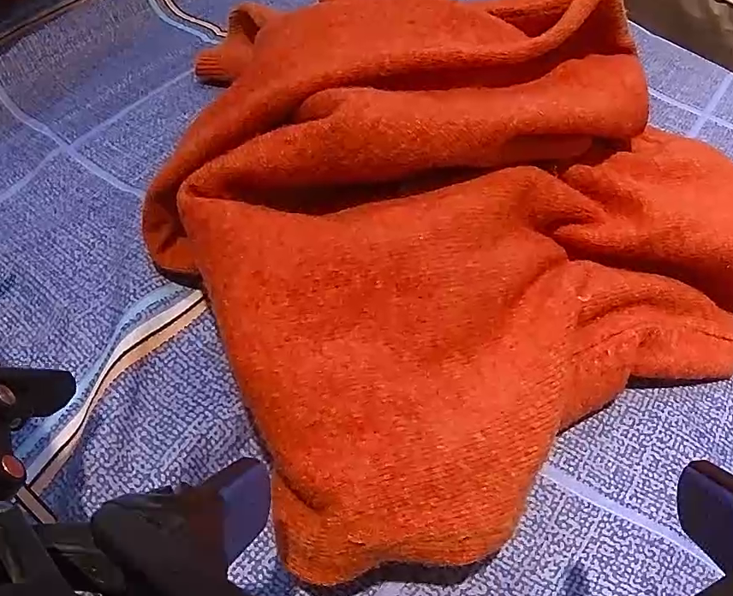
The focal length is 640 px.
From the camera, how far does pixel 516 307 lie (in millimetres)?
239

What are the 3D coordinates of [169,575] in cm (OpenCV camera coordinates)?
(-2.6, 3.4, 7.2)

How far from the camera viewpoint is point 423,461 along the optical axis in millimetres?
197

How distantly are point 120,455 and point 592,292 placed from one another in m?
0.20

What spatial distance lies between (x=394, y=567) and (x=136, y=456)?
0.11 m

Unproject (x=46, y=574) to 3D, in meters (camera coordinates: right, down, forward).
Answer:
(-0.042, 0.034, 0.069)

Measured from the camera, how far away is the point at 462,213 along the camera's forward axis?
0.24 metres

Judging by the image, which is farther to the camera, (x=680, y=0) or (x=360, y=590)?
(x=680, y=0)

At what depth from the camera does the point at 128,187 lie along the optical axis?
34.3cm

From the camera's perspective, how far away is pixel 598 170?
0.889ft

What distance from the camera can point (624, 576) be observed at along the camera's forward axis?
0.21 m

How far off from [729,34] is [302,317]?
841 mm

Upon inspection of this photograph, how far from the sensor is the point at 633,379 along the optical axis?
0.872ft

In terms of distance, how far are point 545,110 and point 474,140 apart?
0.119 feet

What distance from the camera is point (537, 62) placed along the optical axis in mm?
276

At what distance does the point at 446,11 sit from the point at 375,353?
6.90 inches

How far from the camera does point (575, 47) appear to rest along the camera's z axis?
0.942 feet

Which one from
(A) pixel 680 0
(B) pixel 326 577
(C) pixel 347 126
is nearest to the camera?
(B) pixel 326 577

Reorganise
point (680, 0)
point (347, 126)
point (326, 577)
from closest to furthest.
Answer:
point (326, 577)
point (347, 126)
point (680, 0)

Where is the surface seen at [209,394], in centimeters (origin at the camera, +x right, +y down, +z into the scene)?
(-6.6, 3.9, 25.8)

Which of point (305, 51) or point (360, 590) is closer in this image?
point (360, 590)

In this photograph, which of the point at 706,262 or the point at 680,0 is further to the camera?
the point at 680,0

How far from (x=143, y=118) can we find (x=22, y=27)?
0.17 m
